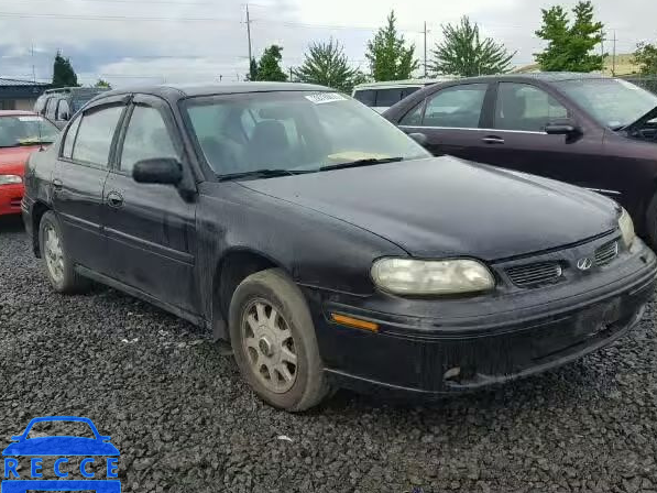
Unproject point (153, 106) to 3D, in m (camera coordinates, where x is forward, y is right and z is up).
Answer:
(4.23, -1.04, 0.83)

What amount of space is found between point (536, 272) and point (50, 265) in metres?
4.05

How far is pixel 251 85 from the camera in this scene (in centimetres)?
448

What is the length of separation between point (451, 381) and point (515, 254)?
0.58 m

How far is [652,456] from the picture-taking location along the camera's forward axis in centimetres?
279

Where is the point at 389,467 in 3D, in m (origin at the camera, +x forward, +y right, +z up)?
(2.83, 0.24, -0.88)

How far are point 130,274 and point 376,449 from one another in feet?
6.80

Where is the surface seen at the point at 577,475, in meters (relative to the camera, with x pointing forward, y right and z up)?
(2.68, 0.95, -0.87)

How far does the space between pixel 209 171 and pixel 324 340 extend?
4.07 ft

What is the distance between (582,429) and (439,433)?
0.61 m

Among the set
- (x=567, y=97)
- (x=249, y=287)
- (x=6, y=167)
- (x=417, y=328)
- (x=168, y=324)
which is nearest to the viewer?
(x=417, y=328)

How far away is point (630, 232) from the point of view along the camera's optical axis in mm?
3629

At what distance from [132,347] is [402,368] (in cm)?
212

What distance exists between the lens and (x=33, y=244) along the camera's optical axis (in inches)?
227

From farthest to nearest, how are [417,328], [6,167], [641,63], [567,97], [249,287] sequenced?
1. [641,63]
2. [6,167]
3. [567,97]
4. [249,287]
5. [417,328]

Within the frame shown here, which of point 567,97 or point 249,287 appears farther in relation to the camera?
point 567,97

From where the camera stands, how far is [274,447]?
3.02 meters

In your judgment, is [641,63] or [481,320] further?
[641,63]

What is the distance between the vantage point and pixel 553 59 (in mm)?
34979

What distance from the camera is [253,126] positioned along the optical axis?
4003 millimetres

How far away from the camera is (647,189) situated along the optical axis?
5.76m

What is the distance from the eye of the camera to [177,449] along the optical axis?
119 inches

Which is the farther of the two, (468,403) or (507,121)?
(507,121)
